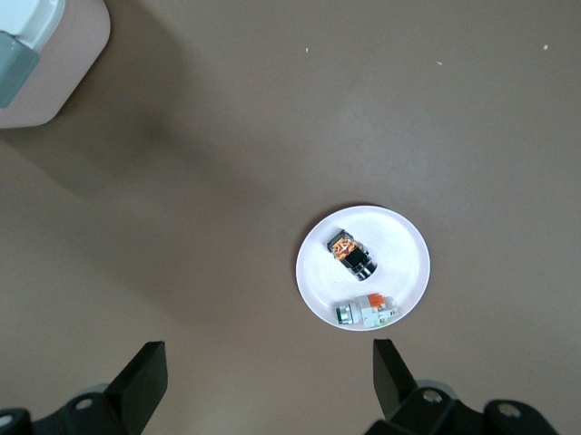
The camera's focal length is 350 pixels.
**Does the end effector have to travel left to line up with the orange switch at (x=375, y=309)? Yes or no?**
no

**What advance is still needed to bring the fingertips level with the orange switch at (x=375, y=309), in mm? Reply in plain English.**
For the fingertips to be even with the orange switch at (x=375, y=309), the arm must advance 306 millimetres.

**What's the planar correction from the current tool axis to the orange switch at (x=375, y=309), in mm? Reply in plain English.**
In the gripper's own frame, pointing the fingers straight at the orange switch at (x=375, y=309) calls for a shift of 127 millimetres right and 101 millimetres down.

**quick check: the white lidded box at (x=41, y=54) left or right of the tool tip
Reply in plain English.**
With respect to the fingers, the white lidded box at (x=41, y=54) is located on the left.

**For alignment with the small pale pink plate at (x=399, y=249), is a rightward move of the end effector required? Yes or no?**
yes

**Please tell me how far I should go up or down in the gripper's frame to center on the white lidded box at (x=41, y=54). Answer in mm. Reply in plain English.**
The up/down offset of the white lidded box at (x=41, y=54) from the tool axis, in gripper coordinates, is 193 millimetres up.

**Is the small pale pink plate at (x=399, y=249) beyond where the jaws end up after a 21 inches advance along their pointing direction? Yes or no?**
no

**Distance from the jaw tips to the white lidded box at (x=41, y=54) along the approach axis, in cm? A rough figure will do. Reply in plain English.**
Counting only the direction the gripper points, the white lidded box at (x=41, y=54) is ahead of the jaw tips by 19 centimetres.

